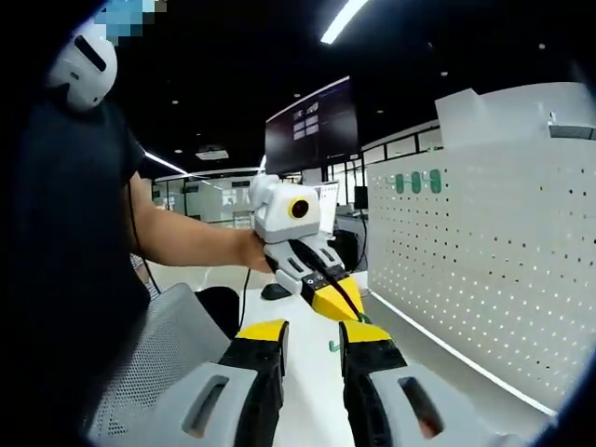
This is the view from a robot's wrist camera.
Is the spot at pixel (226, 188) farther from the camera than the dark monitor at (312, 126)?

Yes.

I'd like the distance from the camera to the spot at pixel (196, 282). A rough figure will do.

~255 centimetres.

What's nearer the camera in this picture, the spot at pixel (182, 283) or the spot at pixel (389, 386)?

The spot at pixel (389, 386).

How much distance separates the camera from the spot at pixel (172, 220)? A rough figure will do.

~27 centimetres.

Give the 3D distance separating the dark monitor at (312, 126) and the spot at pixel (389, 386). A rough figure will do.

~85 centimetres.

